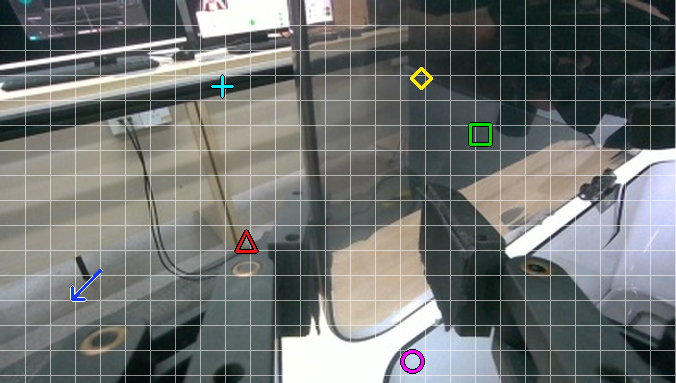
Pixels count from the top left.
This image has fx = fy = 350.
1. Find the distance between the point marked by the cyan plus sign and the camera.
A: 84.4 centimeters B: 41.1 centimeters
A
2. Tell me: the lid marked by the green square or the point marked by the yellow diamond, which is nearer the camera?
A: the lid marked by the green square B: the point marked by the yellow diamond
B
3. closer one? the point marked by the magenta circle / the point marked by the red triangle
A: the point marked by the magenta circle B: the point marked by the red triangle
A
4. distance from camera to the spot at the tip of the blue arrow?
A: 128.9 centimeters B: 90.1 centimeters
A
